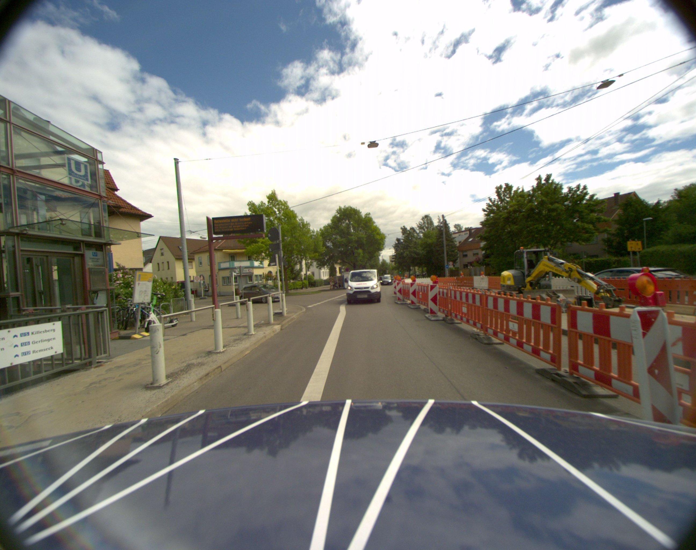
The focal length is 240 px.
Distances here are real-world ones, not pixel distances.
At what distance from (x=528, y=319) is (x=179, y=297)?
1697 centimetres

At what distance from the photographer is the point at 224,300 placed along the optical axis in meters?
27.4

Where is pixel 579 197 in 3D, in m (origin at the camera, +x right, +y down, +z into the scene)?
(20.08, -6.99, 21.32)

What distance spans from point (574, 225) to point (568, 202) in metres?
2.53

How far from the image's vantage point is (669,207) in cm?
2754

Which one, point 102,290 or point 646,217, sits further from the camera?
point 646,217

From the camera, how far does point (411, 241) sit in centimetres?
7169

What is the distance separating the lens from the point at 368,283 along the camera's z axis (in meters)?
14.6

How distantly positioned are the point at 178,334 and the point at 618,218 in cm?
4249

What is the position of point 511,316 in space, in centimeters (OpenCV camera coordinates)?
(291, 70, 440)

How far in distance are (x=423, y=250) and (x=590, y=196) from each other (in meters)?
34.5

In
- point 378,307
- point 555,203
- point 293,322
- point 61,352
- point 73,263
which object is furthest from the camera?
point 555,203

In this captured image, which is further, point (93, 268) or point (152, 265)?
point (152, 265)

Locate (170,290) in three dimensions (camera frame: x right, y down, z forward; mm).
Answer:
(-9645, 719, 13168)

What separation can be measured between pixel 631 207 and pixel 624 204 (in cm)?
208

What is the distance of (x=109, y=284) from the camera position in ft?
20.9

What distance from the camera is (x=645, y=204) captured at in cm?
2808

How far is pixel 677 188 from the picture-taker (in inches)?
1291

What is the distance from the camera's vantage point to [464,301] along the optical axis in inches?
265

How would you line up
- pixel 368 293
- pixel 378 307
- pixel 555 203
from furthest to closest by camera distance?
pixel 555 203 → pixel 368 293 → pixel 378 307

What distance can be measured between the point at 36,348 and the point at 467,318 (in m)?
8.14

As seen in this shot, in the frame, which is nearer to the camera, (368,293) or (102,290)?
(102,290)

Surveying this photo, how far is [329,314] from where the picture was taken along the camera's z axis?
1110 cm
